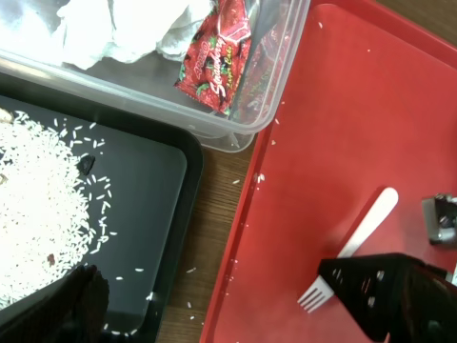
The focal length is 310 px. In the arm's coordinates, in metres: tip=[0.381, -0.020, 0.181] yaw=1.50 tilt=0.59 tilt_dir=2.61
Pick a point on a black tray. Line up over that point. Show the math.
Black tray: pixel (151, 160)
Going straight down, the gripper lands at: (193, 223)
Error right in the image ≈ -0.037 m
Error up in the image ≈ 0.056 m
Image right, in the arm's axes = (cos(yaw), sin(yaw)) = (cos(1.50), sin(1.50)) = (0.071, 0.997)
Image up, in the arm's axes = (-sin(yaw), cos(yaw)) = (-0.997, 0.071)
Move = error right * image right + error up * image up = -0.037 * (0.071, 0.997) + 0.056 * (-0.997, 0.071) = (-0.058, -0.033) m
Goal = tip + move = (0.381, -0.020) + (-0.058, -0.033) = (0.323, -0.053) m
Distance to move = sqrt((-0.058)^2 + (-0.033)^2) = 0.067 m
Lined up before the move (within 0.02 m)? 0.067 >= 0.02, so no
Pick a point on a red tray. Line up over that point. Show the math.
Red tray: pixel (390, 117)
Going straight down, the gripper lands at: (193, 223)
Error right in the image ≈ 0.214 m
Error up in the image ≈ 0.113 m
Image right, in the arm's axes = (cos(yaw), sin(yaw)) = (cos(1.50), sin(1.50)) = (0.071, 0.997)
Image up, in the arm's axes = (-sin(yaw), cos(yaw)) = (-0.997, 0.071)
Move = error right * image right + error up * image up = 0.214 * (0.071, 0.997) + 0.113 * (-0.997, 0.071) = (-0.097, 0.221) m
Goal = tip + move = (0.381, -0.020) + (-0.097, 0.221) = (0.284, 0.201) m
Distance to move = sqrt((-0.097)^2 + 0.221^2) = 0.241 m
Lined up before the move (within 0.02 m)? 0.241 >= 0.02, so no
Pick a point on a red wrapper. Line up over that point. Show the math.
Red wrapper: pixel (217, 53)
Going straight down, the gripper lands at: (193, 223)
Error right in the image ≈ 0.015 m
Error up in the image ≈ 0.150 m
Image right, in the arm's axes = (cos(yaw), sin(yaw)) = (cos(1.50), sin(1.50)) = (0.071, 0.997)
Image up, in the arm's axes = (-sin(yaw), cos(yaw)) = (-0.997, 0.071)
Move = error right * image right + error up * image up = 0.015 * (0.071, 0.997) + 0.150 * (-0.997, 0.071) = (-0.148, 0.026) m
Goal = tip + move = (0.381, -0.020) + (-0.148, 0.026) = (0.233, 0.006) m
Distance to move = sqrt((-0.148)^2 + 0.026^2) = 0.150 m
Lined up before the move (within 0.02 m)? 0.150 >= 0.02, so no
